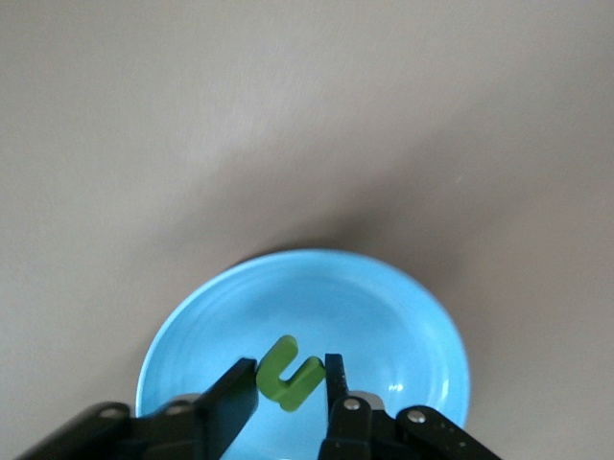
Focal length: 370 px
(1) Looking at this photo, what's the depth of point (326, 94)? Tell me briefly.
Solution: Maybe 211 millimeters.
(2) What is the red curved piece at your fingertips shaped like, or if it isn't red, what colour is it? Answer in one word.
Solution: Green.
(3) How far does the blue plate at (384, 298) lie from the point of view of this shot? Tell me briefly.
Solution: About 223 millimeters.
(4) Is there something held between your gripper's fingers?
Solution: Yes, there is.
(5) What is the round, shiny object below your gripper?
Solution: It looks like a plate or shallow dish.
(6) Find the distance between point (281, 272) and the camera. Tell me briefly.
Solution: About 213 millimeters.
